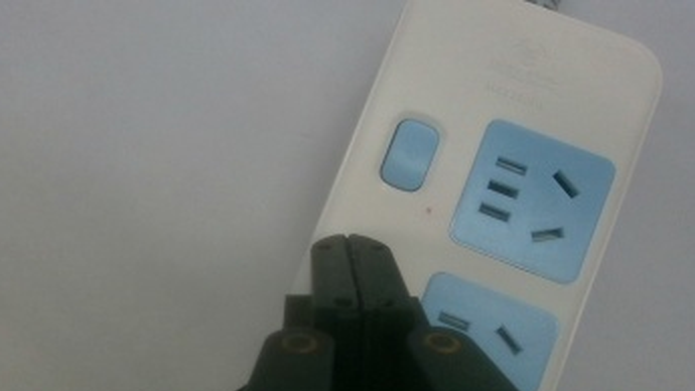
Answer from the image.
(1) Should the power strip be slid right or left to be centred horizontally, assuming the camera doesn't move?
Solution: Left.
(2) Looking through the camera, how would the small blue switch at pixel [407, 162] have to move, left/right, up/down and forward/back, to end up at the power strip at pixel [484, 176]?
Solution: Right: 19mm, down: 4mm and back: 1mm.
